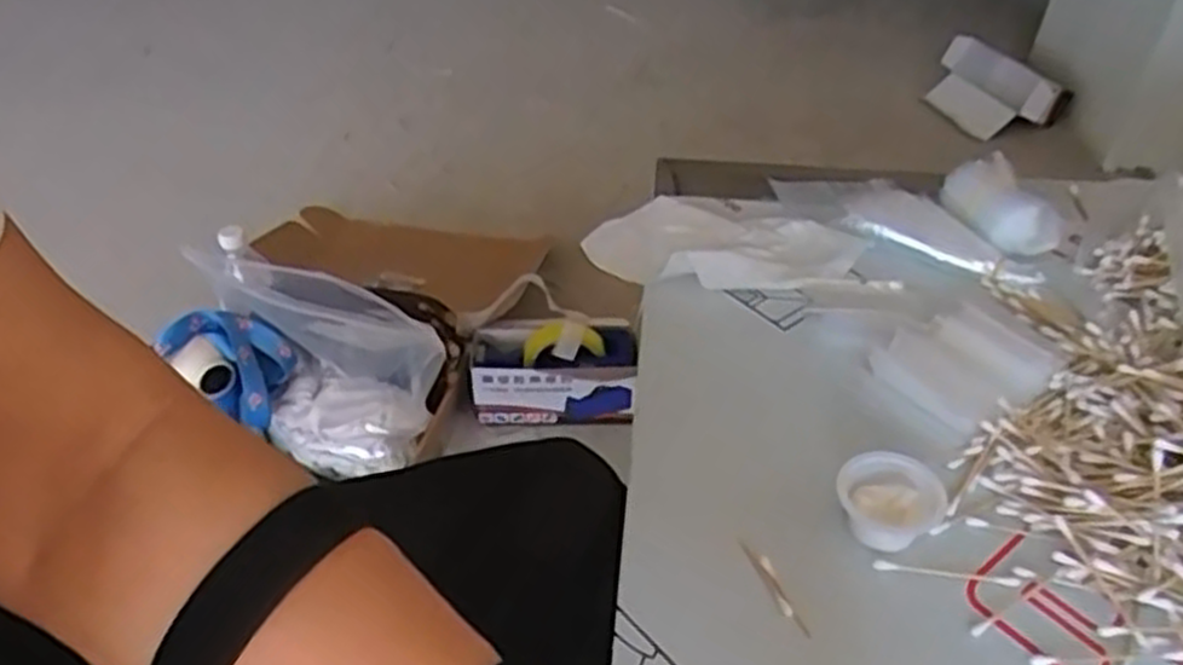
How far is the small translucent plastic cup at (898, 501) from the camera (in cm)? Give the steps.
Opposite edges: (837, 498), (947, 498)
True size ~ 5.9 cm
Size in pixels = 947 - 837 = 110 px
Focal length ~ 910 px
Depth = focal length * true size / size in pixels = 910 * 5.9 / 110 = 48.8 cm
